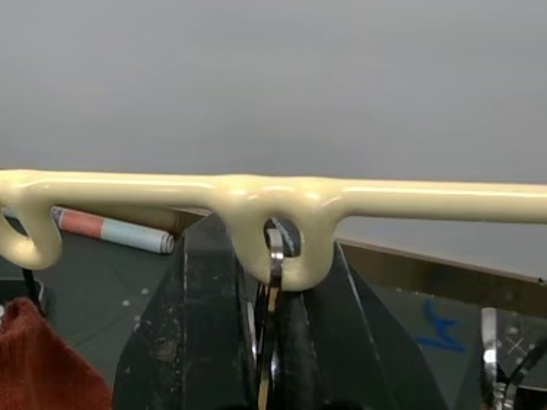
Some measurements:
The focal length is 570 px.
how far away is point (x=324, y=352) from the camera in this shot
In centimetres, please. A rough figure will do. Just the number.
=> 7
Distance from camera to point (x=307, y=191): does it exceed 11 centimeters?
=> No.
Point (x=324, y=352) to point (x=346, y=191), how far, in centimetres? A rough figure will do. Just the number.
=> 2
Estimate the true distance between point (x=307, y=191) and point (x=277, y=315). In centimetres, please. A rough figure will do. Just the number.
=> 2
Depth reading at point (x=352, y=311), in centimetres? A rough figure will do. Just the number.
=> 7
